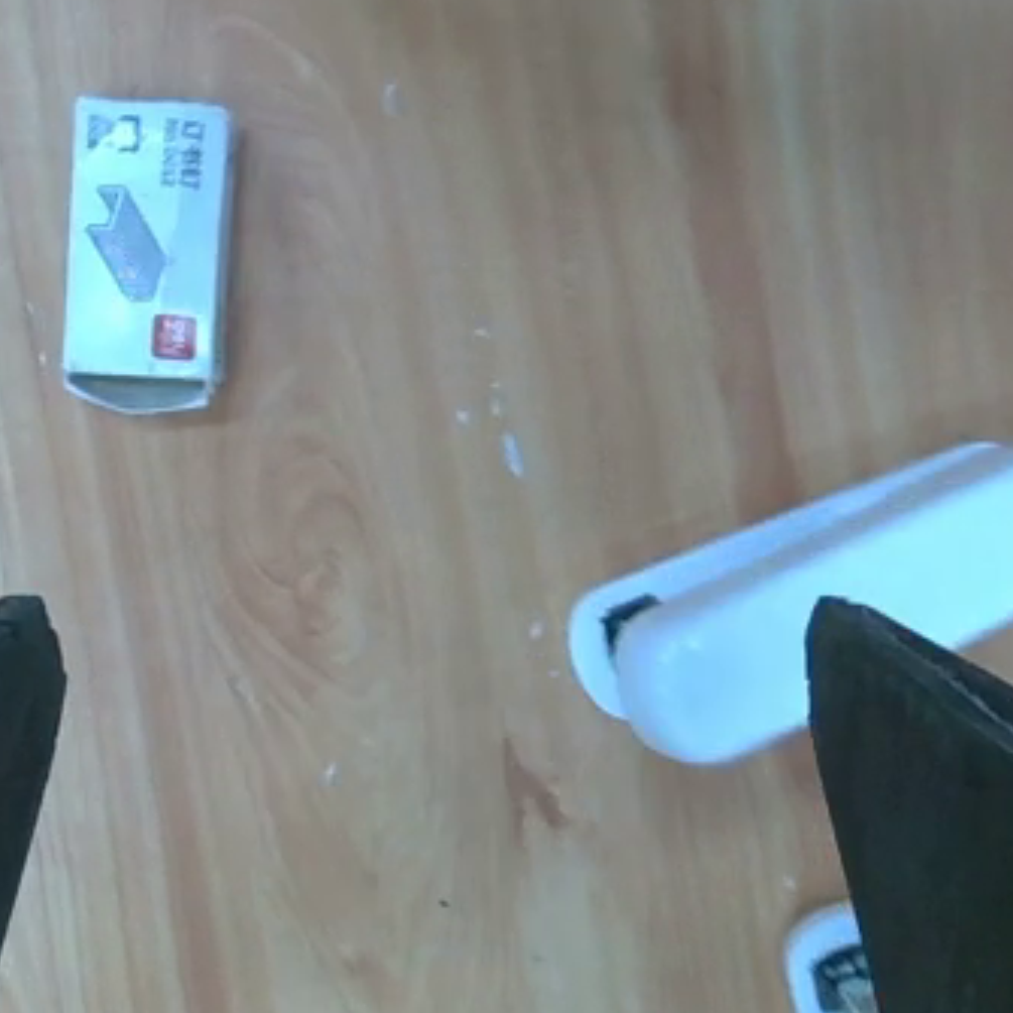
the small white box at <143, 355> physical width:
1.2 inches.
